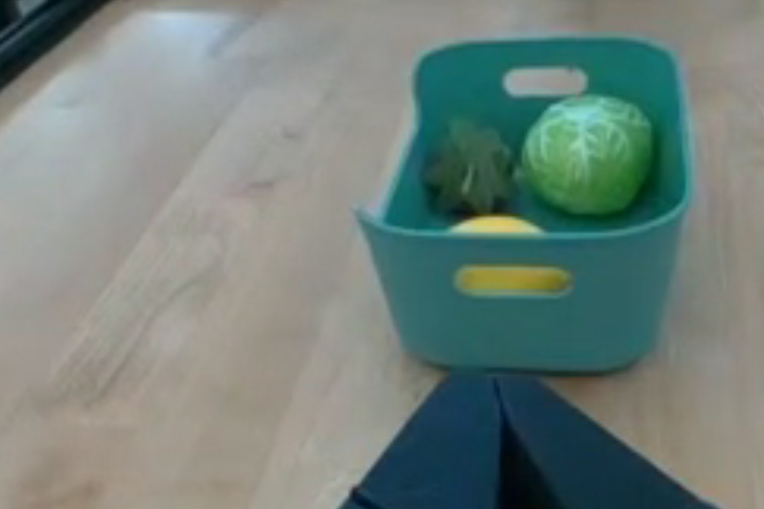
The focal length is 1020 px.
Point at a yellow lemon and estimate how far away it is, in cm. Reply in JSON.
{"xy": [479, 281], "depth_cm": 31.2}
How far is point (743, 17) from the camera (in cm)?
57.5
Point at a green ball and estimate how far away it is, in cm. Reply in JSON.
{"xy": [592, 142], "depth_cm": 38.4}
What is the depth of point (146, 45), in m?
0.64
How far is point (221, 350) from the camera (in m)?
0.36
